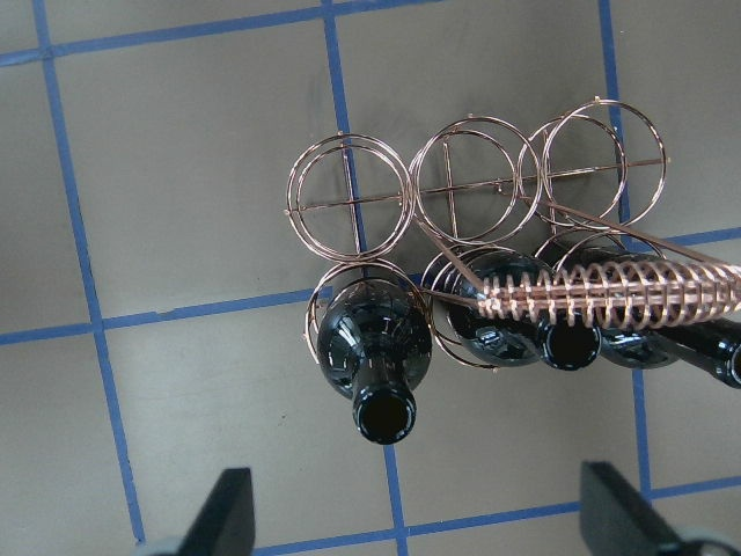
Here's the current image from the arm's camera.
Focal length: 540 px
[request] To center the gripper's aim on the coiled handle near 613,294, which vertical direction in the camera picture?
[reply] up
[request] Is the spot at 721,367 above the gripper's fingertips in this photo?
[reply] yes
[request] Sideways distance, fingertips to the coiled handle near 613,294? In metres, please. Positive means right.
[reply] +0.061
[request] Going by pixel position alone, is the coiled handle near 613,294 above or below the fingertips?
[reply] above
